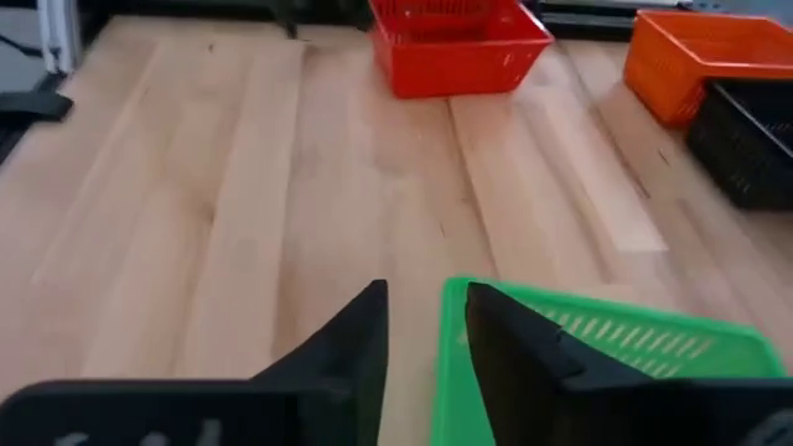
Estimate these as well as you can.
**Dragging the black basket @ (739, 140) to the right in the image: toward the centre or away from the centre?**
away from the centre

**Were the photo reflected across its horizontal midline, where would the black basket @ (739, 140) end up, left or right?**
right

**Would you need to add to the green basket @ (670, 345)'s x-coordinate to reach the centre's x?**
no

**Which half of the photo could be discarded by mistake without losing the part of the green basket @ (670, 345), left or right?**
left

